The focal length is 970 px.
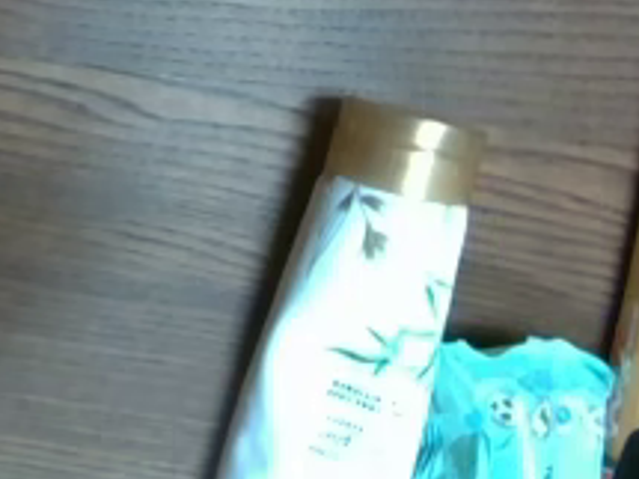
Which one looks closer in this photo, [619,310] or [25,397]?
[25,397]

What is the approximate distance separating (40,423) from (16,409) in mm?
10

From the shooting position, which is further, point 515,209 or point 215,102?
point 515,209

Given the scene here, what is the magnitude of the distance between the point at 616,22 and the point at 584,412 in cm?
14.0

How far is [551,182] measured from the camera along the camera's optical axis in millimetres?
385

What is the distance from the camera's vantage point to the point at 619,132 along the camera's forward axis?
389 millimetres

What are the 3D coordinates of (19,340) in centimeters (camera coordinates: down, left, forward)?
(3.7, 10.6, 33.6)

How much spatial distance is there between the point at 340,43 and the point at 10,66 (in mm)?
118

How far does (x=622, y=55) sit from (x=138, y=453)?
230 millimetres

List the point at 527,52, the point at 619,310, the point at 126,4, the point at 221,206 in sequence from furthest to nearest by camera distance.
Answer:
the point at 619,310 > the point at 527,52 > the point at 221,206 > the point at 126,4

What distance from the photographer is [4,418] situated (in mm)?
339

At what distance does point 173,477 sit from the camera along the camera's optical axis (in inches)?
14.26

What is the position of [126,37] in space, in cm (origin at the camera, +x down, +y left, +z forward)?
(-7.0, 6.7, 32.8)

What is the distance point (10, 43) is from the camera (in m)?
0.316

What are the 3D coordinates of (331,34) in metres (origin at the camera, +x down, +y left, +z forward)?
(-0.073, -0.004, 0.350)

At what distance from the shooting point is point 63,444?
0.348m

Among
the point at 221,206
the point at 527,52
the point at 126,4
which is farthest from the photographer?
the point at 527,52

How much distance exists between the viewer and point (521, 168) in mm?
380

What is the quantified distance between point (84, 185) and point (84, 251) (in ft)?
0.077

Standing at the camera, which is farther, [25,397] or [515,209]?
[515,209]

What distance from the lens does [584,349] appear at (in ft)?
1.314

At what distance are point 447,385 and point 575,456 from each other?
0.167 feet

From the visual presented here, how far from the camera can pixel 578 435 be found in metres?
0.371
